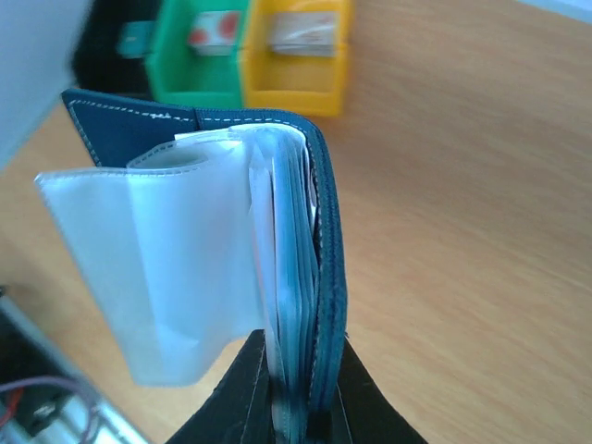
Query: Give the depth of point (x=479, y=135) relative to the camera.
1) 1.587 m
2) 0.430 m
3) 0.826 m
Result: 2
Query: Give the depth of point (x=19, y=299) relative to the camera.
1) 0.254 m
2) 0.472 m
Result: 2
Query: Give the depth of point (x=17, y=284) relative to the camera.
1) 1.649 m
2) 0.258 m
3) 0.889 m
4) 0.479 m
Result: 4
